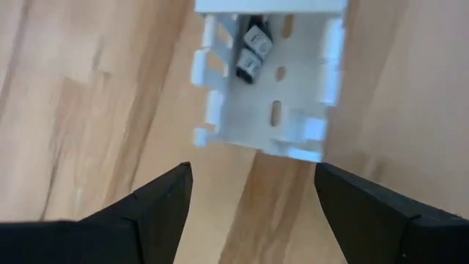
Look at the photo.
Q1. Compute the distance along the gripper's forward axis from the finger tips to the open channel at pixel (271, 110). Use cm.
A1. 2.7 centimetres

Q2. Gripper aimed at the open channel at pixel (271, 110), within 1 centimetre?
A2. no

